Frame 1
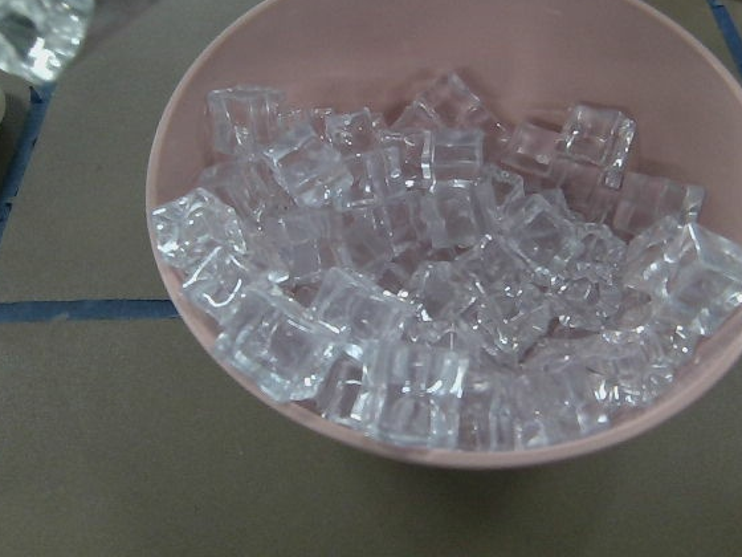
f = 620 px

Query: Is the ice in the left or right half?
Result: left
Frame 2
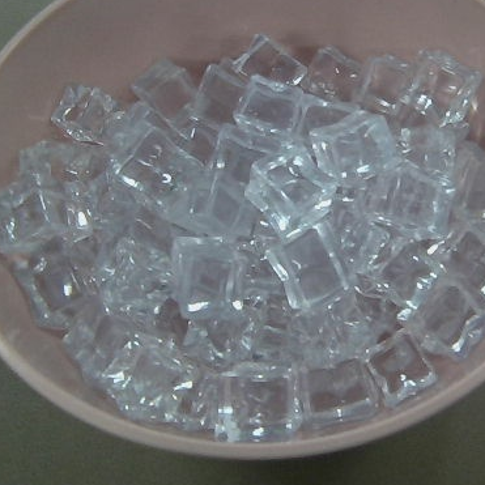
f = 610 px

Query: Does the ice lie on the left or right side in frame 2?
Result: right
